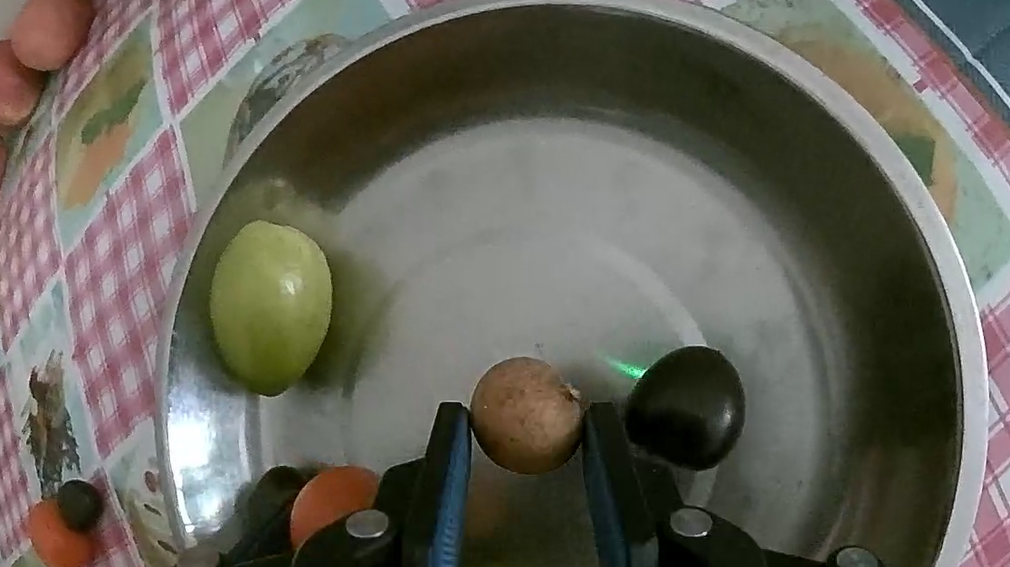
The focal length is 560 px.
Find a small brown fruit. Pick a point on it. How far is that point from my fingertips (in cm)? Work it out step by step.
Where the fingertips would meet: at (524, 430), depth ≈ 12.9 cm
Small brown fruit: at (524, 408), depth ≈ 11.7 cm
Ahead = object depth - fingertip depth = 11.7 - 12.9 = -1.2 cm
Right of the fingertips ≈ 0.0 cm
Down from the fingertips ≈ -0.8 cm
Straight-line distance = sqrt(ahead^2 + right^2 + down^2) = sqrt((-1.2)^2 + 0.0^2 + (-0.8)^2) = 1.4 cm
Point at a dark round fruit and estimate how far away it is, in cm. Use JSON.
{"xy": [685, 408], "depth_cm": 11.7}
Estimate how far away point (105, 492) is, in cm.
20.7
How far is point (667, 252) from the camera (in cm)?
14.6
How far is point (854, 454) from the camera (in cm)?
11.5
